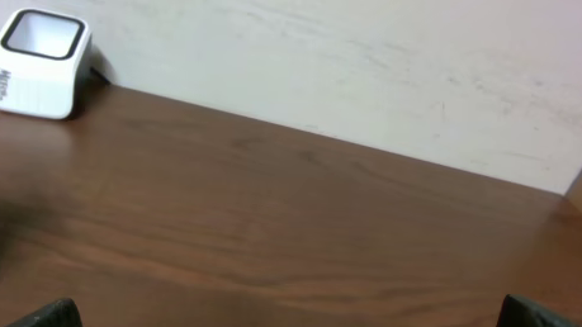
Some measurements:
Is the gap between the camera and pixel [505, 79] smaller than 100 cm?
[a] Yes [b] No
a
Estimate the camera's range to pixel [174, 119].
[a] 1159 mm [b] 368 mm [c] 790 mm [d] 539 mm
d
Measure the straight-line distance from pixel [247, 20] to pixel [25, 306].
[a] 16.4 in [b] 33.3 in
a
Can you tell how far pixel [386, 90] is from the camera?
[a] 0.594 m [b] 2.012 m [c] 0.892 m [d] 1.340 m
a
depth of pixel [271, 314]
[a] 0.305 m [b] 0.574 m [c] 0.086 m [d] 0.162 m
a
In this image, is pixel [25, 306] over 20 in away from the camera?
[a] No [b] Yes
a
